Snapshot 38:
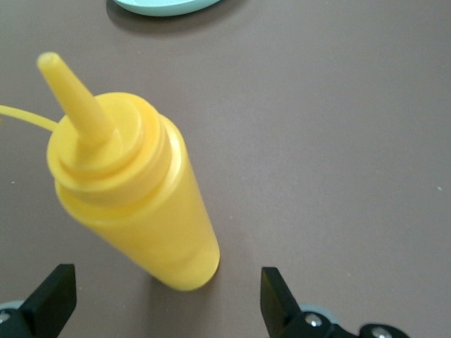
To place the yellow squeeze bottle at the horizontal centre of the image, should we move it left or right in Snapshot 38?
right
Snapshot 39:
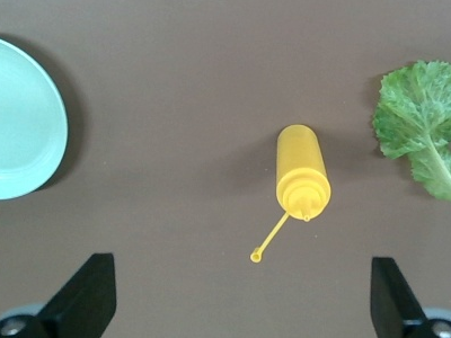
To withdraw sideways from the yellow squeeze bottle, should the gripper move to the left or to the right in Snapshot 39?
left
